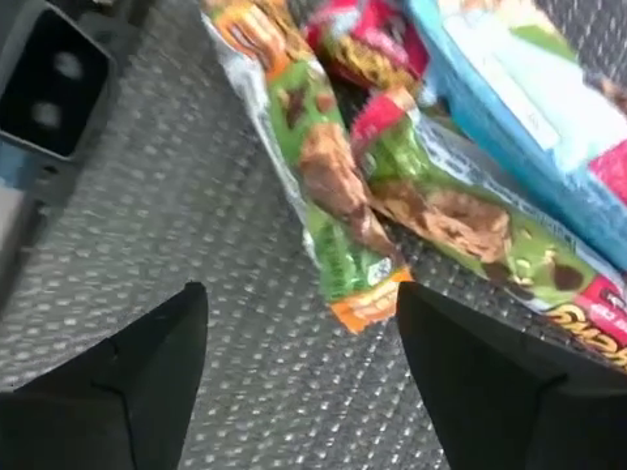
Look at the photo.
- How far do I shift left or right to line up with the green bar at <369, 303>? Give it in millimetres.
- Just about 18mm right.
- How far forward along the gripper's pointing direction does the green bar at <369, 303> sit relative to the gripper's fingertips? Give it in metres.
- 0.013m or so.
